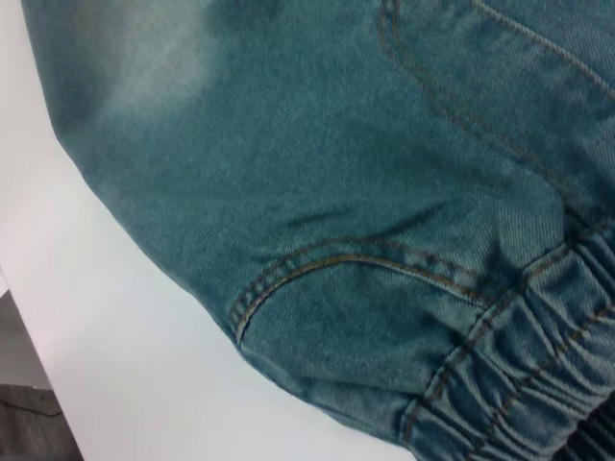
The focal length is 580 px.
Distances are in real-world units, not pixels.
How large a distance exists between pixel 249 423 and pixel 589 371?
0.486ft

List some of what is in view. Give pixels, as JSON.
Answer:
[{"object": "darker floor", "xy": [24, 404]}, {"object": "gathered waistband", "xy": [538, 385]}]

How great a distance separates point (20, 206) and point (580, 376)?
33.5 centimetres

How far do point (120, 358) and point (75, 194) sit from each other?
11.2 cm

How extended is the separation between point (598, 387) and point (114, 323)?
0.24m

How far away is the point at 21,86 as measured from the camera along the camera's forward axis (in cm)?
40.4

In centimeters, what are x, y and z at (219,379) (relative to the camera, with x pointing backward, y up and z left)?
(-28.4, -7.2, 4.6)

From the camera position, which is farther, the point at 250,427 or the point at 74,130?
the point at 74,130

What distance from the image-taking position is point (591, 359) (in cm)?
20.2

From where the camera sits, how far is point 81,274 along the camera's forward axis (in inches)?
13.44

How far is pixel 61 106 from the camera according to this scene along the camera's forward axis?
364 mm

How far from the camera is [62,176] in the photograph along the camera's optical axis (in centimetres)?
36.9

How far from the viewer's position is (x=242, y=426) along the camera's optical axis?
0.27m

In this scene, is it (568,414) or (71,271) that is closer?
(568,414)

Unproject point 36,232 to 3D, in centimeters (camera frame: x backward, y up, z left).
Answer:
(-36.4, -0.1, 17.2)

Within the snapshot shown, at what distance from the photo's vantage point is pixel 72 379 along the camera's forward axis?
32.1 centimetres

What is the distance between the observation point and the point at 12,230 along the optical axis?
0.37 meters

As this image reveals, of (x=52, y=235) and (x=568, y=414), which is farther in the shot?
(x=52, y=235)
